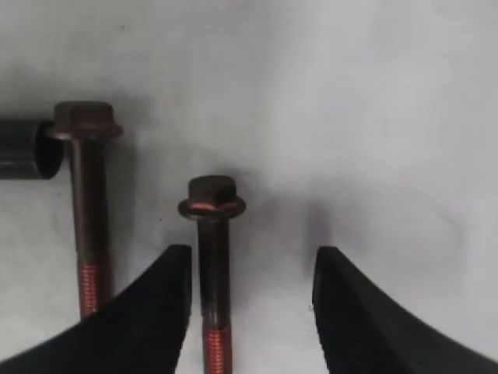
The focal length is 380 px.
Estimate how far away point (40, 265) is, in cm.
13.1
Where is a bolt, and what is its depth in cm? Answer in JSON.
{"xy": [212, 249], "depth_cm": 11.6}
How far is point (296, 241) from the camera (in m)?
0.135
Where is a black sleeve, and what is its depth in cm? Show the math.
Position in the image: (22, 149)
Edge pixels: (31, 118), (31, 179)
Size in pixels = 179 − 118 = 61 px
Physical size ≈ 1.8 cm
Depth = focal length × physical size / size in pixels = 380 × 1.8 / 61 = 11.2 cm
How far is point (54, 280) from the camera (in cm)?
13.2
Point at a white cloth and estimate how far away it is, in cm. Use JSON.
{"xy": [373, 117], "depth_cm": 12.9}
